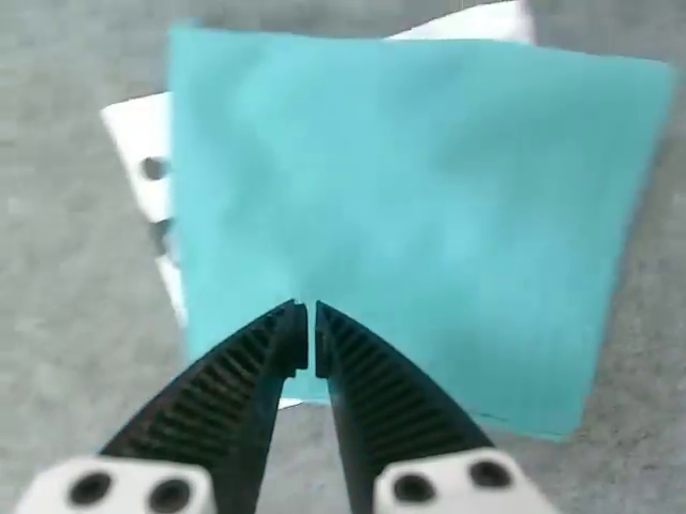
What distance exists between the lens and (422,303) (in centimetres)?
18.8

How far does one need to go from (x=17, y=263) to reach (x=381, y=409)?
203 mm

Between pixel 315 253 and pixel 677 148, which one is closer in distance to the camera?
pixel 315 253

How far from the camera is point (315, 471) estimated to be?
0.812ft

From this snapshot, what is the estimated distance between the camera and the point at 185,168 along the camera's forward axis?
188 millimetres

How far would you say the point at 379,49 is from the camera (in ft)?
0.55

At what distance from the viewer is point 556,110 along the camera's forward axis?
16.0cm

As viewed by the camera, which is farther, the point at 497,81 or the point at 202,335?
the point at 202,335

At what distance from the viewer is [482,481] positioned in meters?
0.08

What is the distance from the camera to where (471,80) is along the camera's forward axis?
162mm

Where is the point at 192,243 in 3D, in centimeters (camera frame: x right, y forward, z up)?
(-5.6, 19.0, 0.3)

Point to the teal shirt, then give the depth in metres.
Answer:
(407, 205), 0.182 metres

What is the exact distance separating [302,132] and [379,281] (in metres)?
0.06

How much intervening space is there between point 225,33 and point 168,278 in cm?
10.2

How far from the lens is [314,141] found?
0.18 m

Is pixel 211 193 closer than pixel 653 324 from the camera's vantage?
Yes

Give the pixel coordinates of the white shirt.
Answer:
(140,177)

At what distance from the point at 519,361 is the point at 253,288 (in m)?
0.10

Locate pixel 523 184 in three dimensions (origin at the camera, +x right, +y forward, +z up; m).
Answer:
(0.066, 0.172, 0.023)
